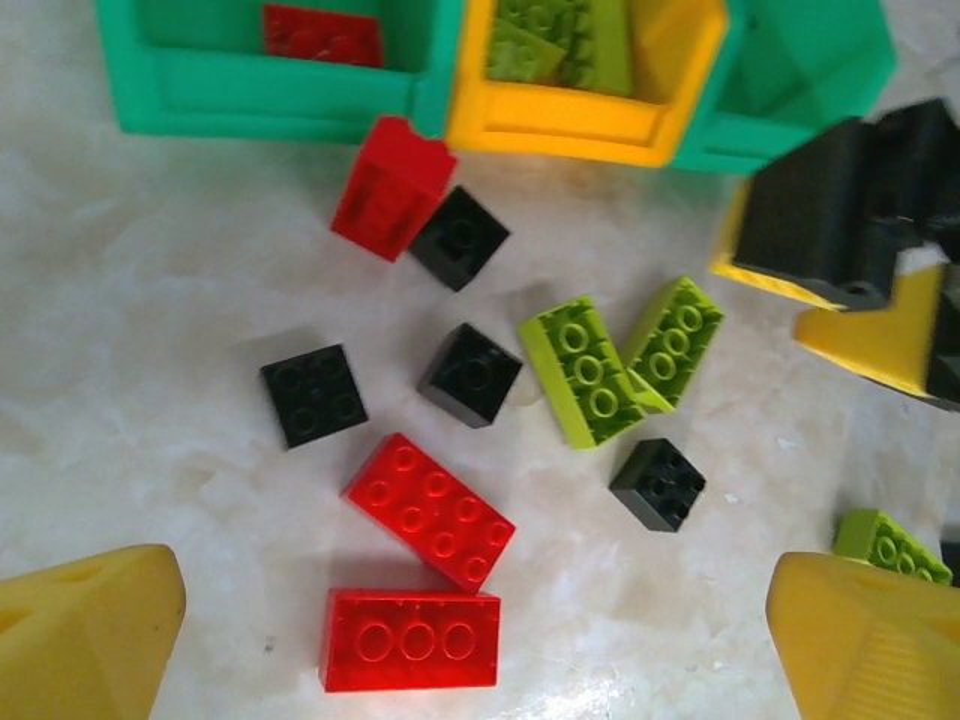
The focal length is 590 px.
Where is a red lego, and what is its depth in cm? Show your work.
Position in the image: (405, 491)
Opposite edges: (367, 460), (494, 562)
Size in the image = √((494 - 367)² + (562 - 460)²) = 163 px
Actual size ≈ 6.4 cm
Distance from the camera = focal length · actual size / size in the image = 590 · 6.4 / 163 = 23.2 cm
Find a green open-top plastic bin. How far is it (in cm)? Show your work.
Position in the image: (191, 68)
Opposite edges: (108, 71), (453, 71)
Size in the image = 453 - 108 = 345 px
Actual size ≈ 12.0 cm
Distance from the camera = focal length · actual size / size in the image = 590 · 12.0 / 345 = 20.5 cm
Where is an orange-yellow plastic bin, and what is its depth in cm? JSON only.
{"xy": [678, 36], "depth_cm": 27.0}
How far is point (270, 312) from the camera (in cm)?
23.8
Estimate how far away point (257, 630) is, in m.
0.214
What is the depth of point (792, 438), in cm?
33.3
